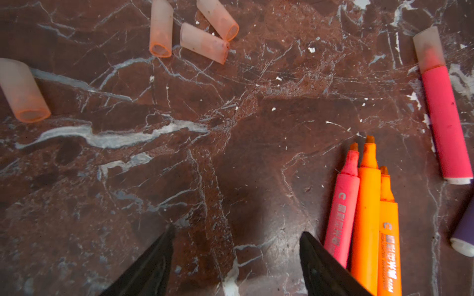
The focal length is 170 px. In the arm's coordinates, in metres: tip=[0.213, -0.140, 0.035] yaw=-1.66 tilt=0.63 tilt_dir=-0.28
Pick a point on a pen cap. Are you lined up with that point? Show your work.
Pen cap: at (427, 40)
Spot straight below the gripper: (229, 227)
Gap right in the picture ~ 0.185 m
Gap up in the picture ~ 0.152 m
Picture right, in the arm's axes = (cos(yaw), sin(yaw)) = (cos(-1.66), sin(-1.66)) = (-0.089, -0.996)
Picture up, in the arm's axes = (-sin(yaw), cos(yaw)) = (0.996, -0.089)
Move = gap right * picture right + gap up * picture up = 0.185 * (-0.089, -0.996) + 0.152 * (0.996, -0.089) = (0.135, -0.198) m
Target = tip + move = (0.213, -0.140) + (0.135, -0.198) = (0.348, -0.338) m
Distance to move = sqrt(0.135**2 + (-0.198)**2) = 0.240 m
Lined up (within 0.02 m)? 0.240 >= 0.02, so no
